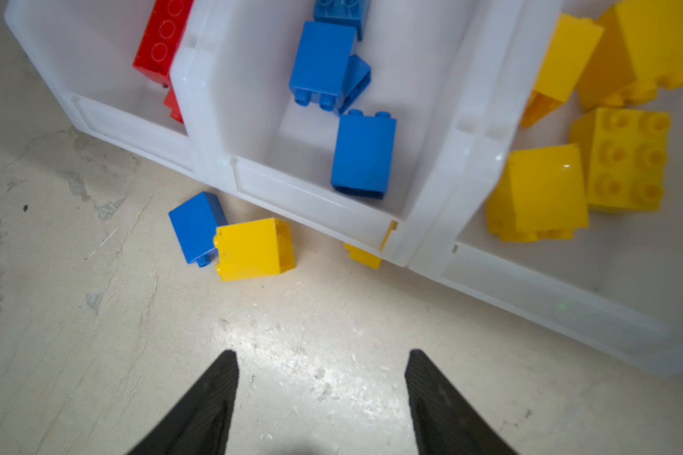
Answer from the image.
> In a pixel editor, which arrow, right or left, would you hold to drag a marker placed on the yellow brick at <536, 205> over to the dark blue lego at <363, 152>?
left
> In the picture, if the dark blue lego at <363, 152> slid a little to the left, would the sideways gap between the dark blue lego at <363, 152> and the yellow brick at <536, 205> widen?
yes
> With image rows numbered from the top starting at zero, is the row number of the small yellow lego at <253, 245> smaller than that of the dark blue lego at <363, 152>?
no
